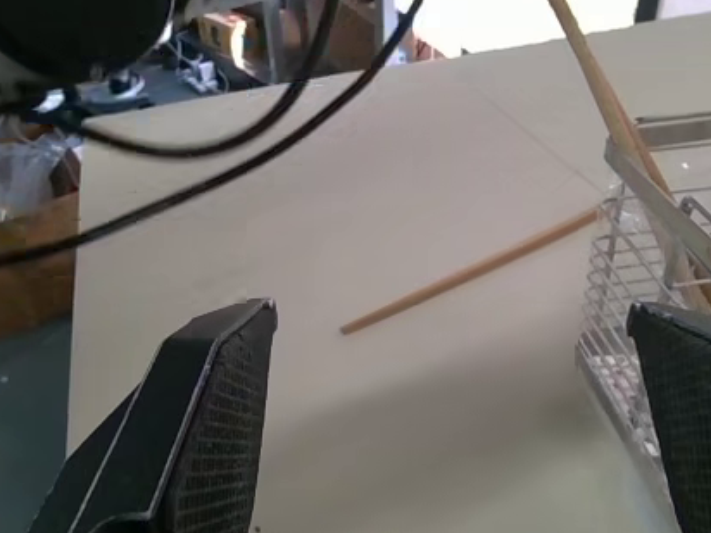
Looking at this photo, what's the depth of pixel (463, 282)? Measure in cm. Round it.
44

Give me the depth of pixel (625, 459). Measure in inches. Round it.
13

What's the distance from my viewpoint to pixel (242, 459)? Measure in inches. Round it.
3

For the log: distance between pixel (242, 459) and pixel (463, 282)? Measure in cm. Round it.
37

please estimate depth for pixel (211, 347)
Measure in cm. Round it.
8

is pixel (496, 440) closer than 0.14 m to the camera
No

